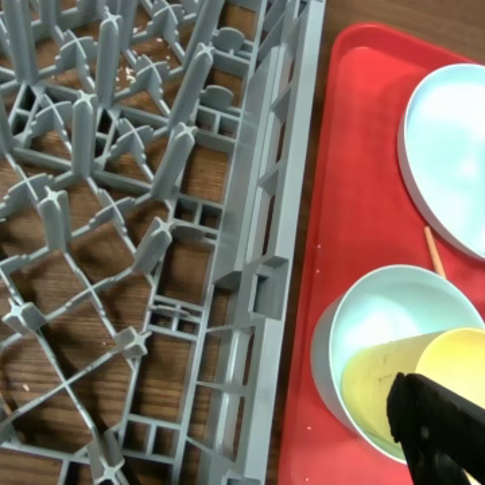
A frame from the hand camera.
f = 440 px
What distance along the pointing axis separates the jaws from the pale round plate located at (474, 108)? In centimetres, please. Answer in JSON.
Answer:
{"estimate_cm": 33.8}
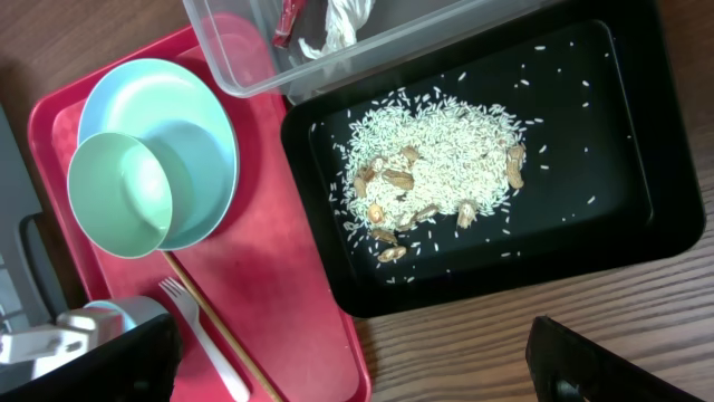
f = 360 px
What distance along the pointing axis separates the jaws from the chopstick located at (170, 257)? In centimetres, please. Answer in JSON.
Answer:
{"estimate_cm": 25.1}
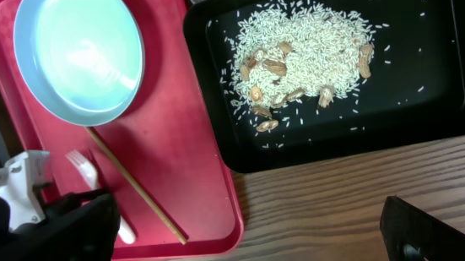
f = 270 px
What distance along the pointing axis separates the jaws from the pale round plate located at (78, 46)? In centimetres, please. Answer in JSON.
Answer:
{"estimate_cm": 27.7}
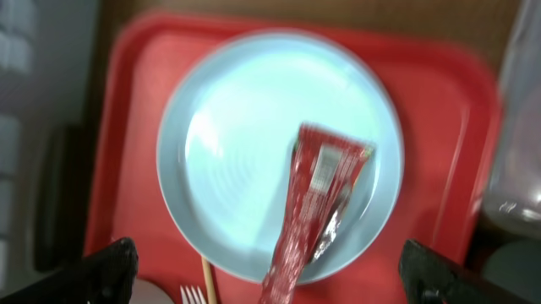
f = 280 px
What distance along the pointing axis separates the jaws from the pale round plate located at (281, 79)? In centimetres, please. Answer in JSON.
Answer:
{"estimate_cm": 15.1}
